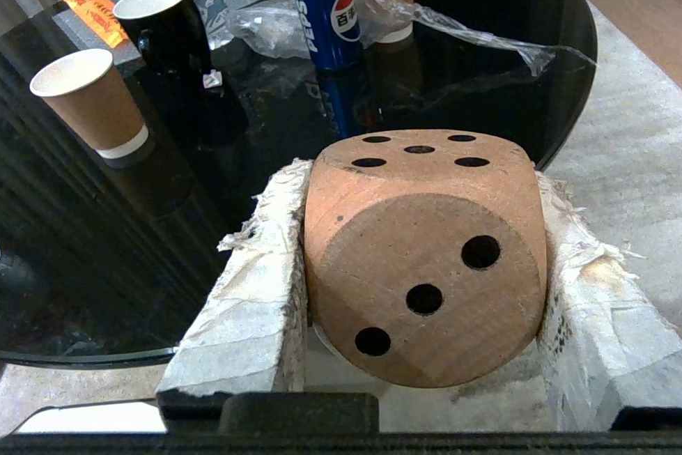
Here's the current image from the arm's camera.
Could you estimate how far the brown paper cup is from the camera (inches)? Leave out the unit.

17.3

Is the brown paper cup's width under 3.8 inches? (yes/no)

Yes

Measure the Pepsi can to the pale rug, straight line. (in inches) Leave out the unit.

28.8

